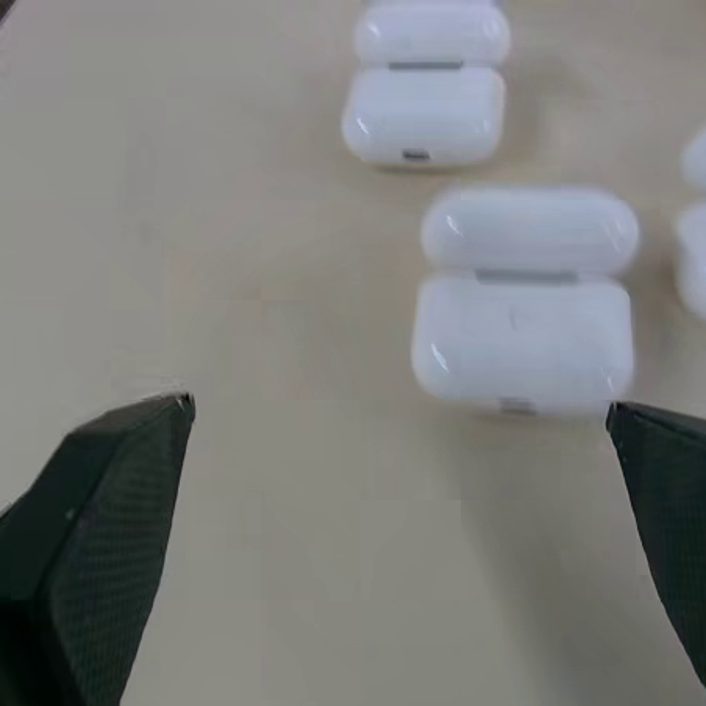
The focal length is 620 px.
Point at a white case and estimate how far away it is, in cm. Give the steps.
Position in the image: (408, 117)
Edge pixels: (344, 117), (502, 117)
Apparent size = 502 - 344 = 158 px
Physical size: about 4.7 cm
Distance = focal length * physical size / apparent size = 620 * 4.7 / 158 = 18.4 cm
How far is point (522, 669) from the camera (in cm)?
10.8
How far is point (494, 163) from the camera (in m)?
0.194
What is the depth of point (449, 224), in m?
0.147
